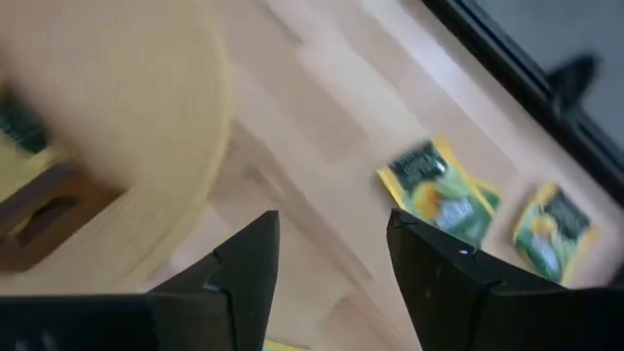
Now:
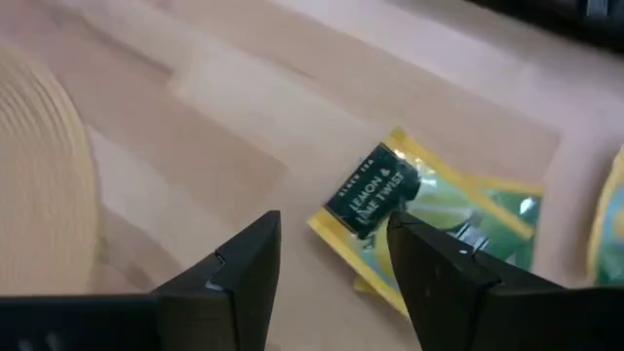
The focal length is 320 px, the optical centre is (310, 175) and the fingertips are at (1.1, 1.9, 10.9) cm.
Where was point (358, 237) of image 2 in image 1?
[404, 190]
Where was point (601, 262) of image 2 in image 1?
[520, 238]
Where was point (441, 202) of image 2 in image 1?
[454, 183]
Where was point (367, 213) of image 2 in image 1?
[414, 177]
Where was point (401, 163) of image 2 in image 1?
[437, 154]
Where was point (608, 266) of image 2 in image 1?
[523, 240]
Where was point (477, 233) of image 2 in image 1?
[469, 205]
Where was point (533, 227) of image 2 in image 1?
[495, 211]
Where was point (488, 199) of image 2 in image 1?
[477, 189]
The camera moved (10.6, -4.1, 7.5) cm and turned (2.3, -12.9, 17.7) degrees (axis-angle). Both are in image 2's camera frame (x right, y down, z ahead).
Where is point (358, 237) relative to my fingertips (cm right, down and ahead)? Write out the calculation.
Match in image 1: (404, 190)
Lens distortion: small
Without the rotation = (404, 190) rotated by (-2.3, 12.9, -17.7) degrees = (491, 161)
Disparity in x = 491 - 358 = 133 px
Pixels from centre = 491 - 310 = 181 px
Depth = (focal length * move right - pixels from centre * move ahead) / disparity = (320 * 10.6 - 181 * 7.5) / 133 = (3392 - 1357.5) / 133 = 2034.5 / 133 = 15.3 cm
Right of the camera = (x - centre x) * depth / focal length = (358 - 310) * 15.3 / 320 = 2.3 cm
Down from the camera = (y - centre y) * depth / focal length = (237 - 175) * 15.3 / 320 = 3.0 cm
Offset = (right, down, depth) - fingertips = (2.3, 3.0, 15.3) - (1.1, 1.9, 10.9) = (1.2, 1.1, 4.4) cm
If I closed now, would that point be between the fingertips? no
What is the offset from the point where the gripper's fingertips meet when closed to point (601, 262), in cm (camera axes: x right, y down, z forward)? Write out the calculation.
Match in image 1: (520, 238)
Lens distortion: small
Without the rotation = (520, 238) rotated by (-2.3, 12.9, -17.7) degrees = (659, 172)
Disparity in y = 172 - 262 = -90 px
Pixels from centre = 172 - 175 = -3 px
Depth = (focal length * move down - pixels from centre * move ahead) / disparity = (320 * (-4.1) - (-3) * 7.5) / (-90) = (-1312 - (-22.5)) / (-90) = -1289.5 / (-90) = 14.3 cm
Right of the camera ≈ 13.2 cm
Down from the camera ≈ 4.0 cm
Offset = (right, down, depth) - fingertips = (13.2, 4.0, 14.3) - (1.1, 1.9, 10.9) = (12.1, 2.1, 3.4) cm
If I closed now, would that point be between the fingertips? no
